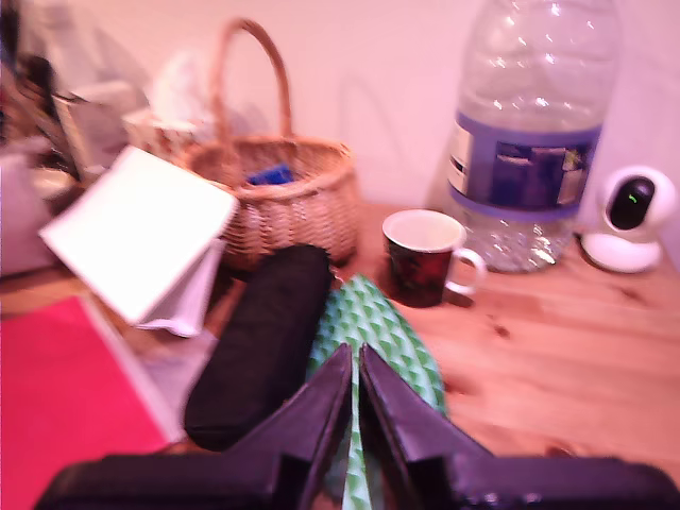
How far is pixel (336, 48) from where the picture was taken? 62.0 cm
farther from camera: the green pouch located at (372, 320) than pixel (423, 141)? no
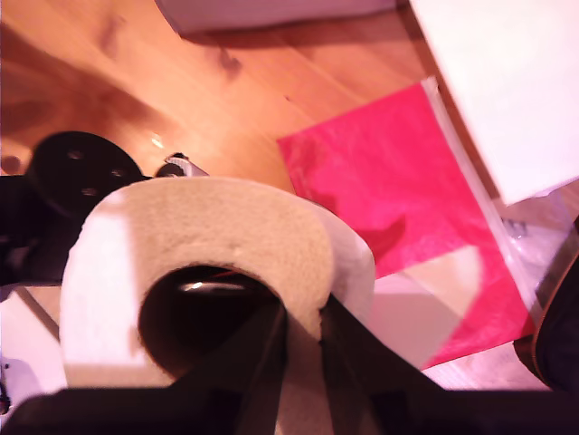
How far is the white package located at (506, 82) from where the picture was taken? 33.8 cm
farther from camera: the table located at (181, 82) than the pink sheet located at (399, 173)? yes
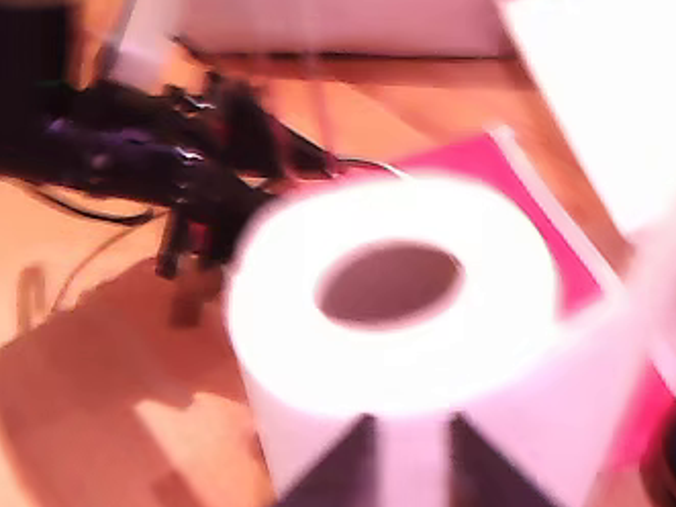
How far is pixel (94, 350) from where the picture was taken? 54.1 cm
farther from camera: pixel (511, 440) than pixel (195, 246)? no
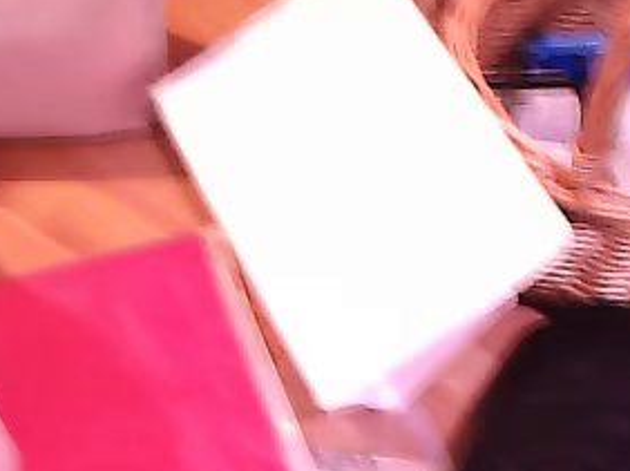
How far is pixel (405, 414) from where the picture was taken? 55.0 cm
